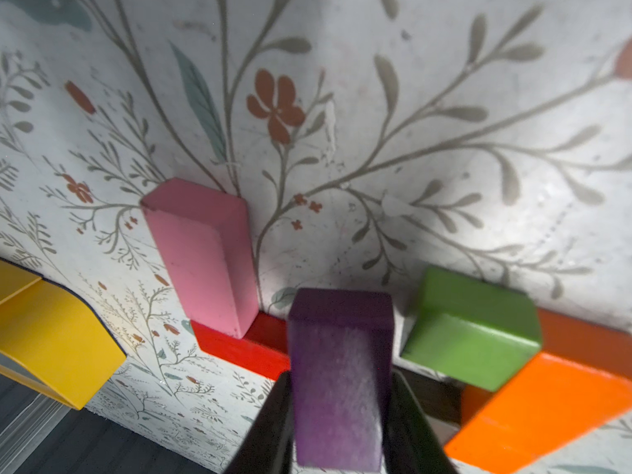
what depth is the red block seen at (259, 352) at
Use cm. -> 12.5
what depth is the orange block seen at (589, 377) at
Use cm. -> 7.4
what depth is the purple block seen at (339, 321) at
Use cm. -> 7.5
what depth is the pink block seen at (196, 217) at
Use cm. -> 8.4
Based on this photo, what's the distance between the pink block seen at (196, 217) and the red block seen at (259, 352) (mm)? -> 69
